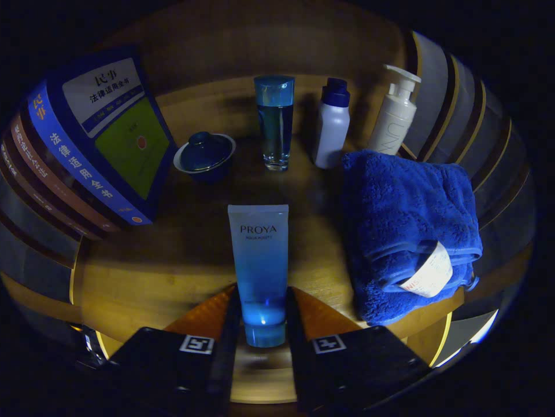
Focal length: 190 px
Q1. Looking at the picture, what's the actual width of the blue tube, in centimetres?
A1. 3.3

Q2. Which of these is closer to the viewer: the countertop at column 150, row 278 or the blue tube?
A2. blue tube

